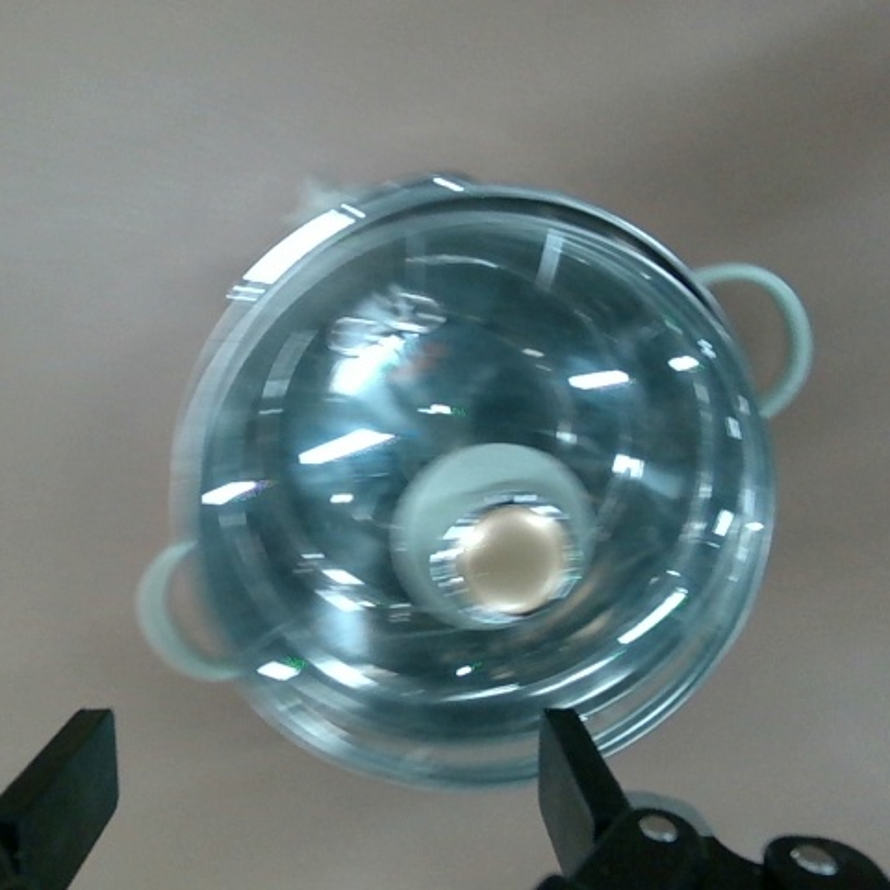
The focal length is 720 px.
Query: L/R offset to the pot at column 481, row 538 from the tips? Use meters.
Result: Something like 0.047 meters right.
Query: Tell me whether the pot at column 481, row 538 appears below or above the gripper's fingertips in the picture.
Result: In the picture, the pot at column 481, row 538 is above the gripper's fingertips.
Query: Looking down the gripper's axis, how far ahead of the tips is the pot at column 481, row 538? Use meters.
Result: The pot at column 481, row 538 is 0.090 meters ahead.
